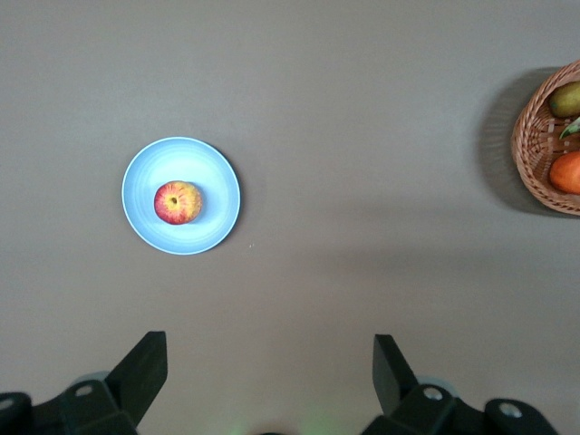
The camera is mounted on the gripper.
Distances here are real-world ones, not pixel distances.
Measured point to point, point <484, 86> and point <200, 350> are 695mm apart.
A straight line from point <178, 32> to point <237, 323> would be 516mm long.
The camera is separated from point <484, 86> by 594mm.
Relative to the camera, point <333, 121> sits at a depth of 599mm.
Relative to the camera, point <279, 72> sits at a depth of 583mm.
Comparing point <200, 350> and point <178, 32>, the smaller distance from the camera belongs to point <178, 32>.
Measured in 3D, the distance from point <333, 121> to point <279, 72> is 121mm.
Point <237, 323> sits 658mm from the camera.
